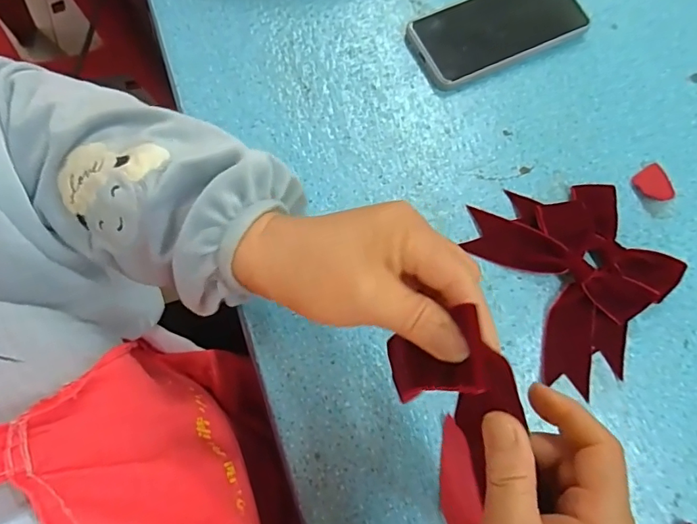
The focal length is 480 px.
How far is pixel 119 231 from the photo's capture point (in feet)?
0.862

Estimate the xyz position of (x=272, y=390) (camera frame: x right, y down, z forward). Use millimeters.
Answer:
(-56, 95, 355)

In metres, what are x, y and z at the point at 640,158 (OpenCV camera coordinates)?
(0.260, -0.092, 0.426)

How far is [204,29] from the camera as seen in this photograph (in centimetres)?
44.5

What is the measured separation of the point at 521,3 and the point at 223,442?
46.7 centimetres

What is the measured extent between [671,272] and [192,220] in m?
0.361

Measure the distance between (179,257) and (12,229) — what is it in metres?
0.103

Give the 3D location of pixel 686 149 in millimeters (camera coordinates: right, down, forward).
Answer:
(305, -101, 431)

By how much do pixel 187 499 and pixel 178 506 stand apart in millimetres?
11

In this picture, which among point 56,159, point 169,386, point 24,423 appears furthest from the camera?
point 169,386

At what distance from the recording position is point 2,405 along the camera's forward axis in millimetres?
206

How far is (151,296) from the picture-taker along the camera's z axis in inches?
16.90

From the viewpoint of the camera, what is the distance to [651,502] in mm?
347

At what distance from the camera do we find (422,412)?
14.06 inches

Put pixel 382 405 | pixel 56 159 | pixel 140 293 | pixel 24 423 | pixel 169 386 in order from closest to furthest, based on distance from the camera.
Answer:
pixel 24 423 → pixel 56 159 → pixel 169 386 → pixel 382 405 → pixel 140 293

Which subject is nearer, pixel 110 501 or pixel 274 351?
pixel 110 501

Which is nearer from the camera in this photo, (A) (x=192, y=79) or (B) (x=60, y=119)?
(B) (x=60, y=119)

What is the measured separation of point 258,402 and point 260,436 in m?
0.029

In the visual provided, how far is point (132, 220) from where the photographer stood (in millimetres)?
256

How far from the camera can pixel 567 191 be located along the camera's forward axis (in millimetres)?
413

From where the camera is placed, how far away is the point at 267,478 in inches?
16.19

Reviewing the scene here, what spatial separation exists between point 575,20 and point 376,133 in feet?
0.719

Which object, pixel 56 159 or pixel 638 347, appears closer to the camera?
pixel 56 159
